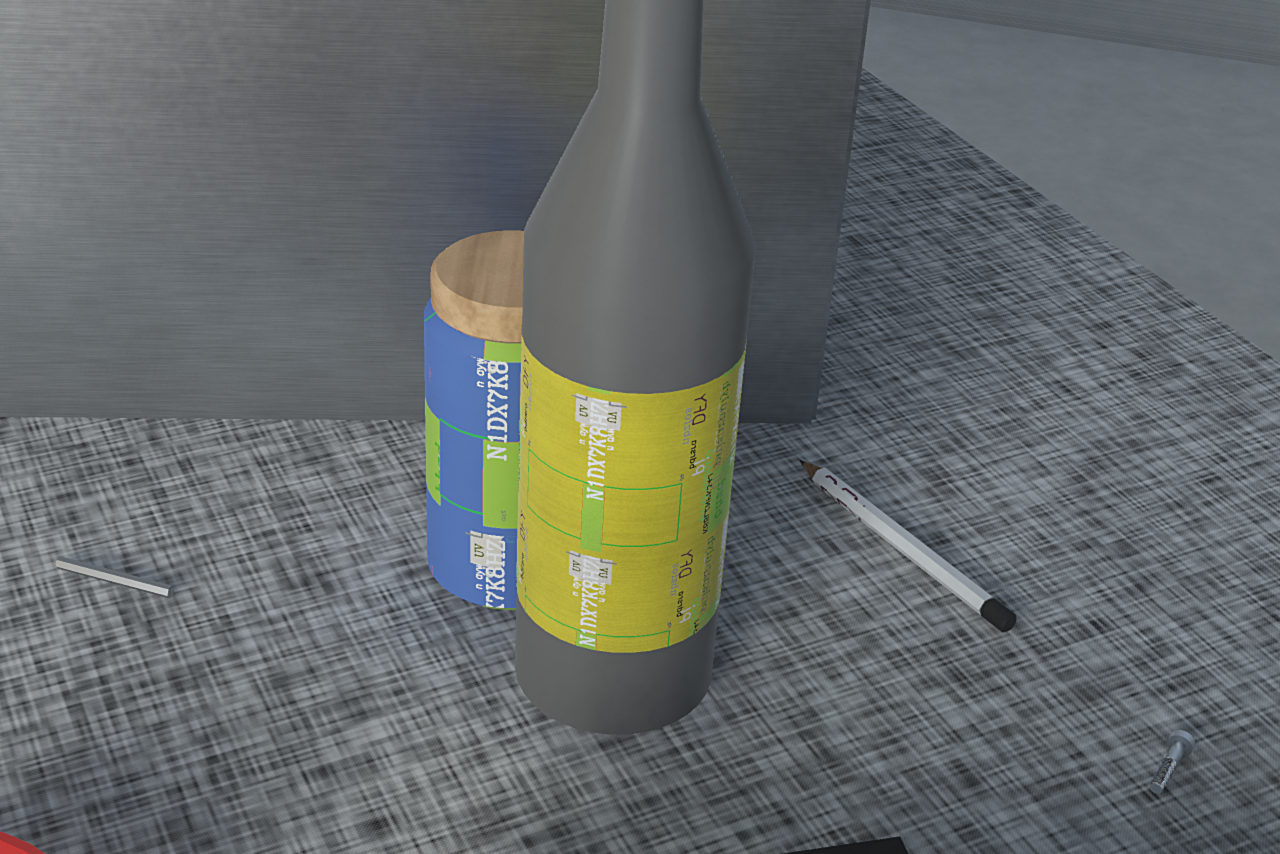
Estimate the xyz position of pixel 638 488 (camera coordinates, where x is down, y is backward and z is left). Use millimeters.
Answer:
(20, -605, 1)

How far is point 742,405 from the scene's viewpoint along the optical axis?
2.742 feet

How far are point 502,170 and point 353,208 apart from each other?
0.07 m

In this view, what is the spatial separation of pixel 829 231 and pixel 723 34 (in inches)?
4.07

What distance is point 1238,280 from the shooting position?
8.823ft

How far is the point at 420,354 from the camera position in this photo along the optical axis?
31.84 inches

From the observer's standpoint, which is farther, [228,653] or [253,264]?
[253,264]

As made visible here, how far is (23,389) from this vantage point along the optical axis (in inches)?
31.71

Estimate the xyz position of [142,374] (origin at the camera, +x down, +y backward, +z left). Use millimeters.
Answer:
(-23, -805, 220)

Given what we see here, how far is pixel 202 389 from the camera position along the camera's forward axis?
81.2 centimetres

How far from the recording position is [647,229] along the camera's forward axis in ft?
1.83

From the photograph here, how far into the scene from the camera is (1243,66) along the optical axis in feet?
11.07

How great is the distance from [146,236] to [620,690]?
0.948ft

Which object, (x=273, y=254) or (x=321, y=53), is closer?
(x=321, y=53)

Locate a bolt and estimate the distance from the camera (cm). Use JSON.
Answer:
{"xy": [1177, 750], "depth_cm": 66.7}

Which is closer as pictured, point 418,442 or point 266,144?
point 266,144

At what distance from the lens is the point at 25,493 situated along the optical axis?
0.77 metres

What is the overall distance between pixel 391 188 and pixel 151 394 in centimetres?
15.1
